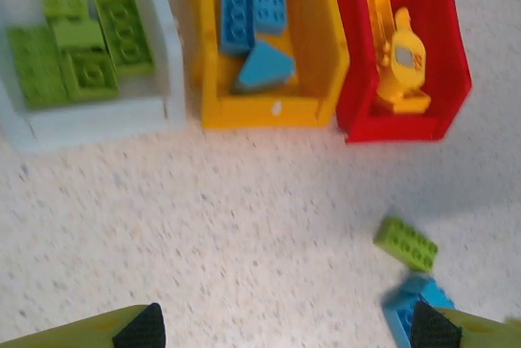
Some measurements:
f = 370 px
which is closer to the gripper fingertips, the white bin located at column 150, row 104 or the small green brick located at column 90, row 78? The white bin.
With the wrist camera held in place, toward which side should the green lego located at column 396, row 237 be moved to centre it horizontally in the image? Left.
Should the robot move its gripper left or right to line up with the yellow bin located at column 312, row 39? Right.
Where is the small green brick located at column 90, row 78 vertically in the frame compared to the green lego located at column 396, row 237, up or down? Up.
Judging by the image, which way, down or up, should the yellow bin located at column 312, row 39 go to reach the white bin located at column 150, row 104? Down.
